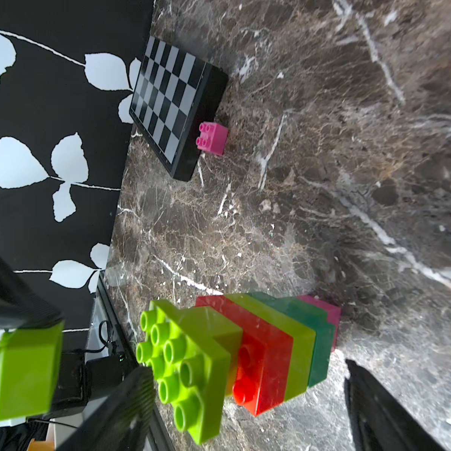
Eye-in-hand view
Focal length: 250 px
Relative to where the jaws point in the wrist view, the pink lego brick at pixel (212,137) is 4.8 centimeters up.
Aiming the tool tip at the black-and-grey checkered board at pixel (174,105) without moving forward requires 10.7 centimeters to the left and 7.8 centimeters up.
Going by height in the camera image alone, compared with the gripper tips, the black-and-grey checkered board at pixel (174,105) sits higher.
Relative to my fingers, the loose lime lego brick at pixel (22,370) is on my left.
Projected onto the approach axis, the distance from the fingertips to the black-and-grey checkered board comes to 33.7 centimeters.
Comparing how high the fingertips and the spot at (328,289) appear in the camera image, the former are lower.
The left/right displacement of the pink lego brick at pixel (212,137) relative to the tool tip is 4.4 centimeters to the left.
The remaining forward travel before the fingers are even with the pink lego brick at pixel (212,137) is 25.3 centimeters.
